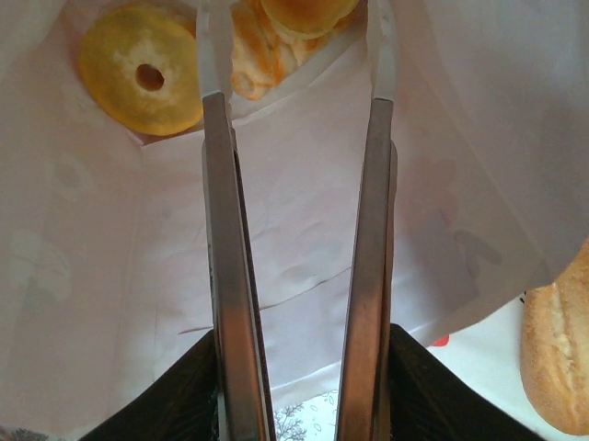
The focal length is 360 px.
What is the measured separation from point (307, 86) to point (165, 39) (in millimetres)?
100

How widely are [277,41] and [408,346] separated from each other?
21.3 cm

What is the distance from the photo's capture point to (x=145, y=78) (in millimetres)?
256

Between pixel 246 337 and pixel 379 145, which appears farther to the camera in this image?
pixel 379 145

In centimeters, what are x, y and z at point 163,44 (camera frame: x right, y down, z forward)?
(-8.9, -12.0, 23.8)

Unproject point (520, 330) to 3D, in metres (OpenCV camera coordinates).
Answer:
(0.154, 0.073, 0.243)

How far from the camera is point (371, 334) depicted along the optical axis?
7.7 centimetres

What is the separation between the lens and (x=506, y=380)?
0.245 metres

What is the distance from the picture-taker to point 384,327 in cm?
7.7

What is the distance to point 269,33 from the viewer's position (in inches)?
8.85

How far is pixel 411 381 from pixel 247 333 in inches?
1.36

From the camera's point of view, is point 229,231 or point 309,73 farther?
point 309,73

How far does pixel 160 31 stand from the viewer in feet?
0.766

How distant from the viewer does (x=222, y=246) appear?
8.8 cm

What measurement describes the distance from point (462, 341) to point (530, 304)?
0.057 m

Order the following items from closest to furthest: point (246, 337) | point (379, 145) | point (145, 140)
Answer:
point (246, 337)
point (379, 145)
point (145, 140)

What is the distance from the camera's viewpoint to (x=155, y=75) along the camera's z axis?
0.256 meters
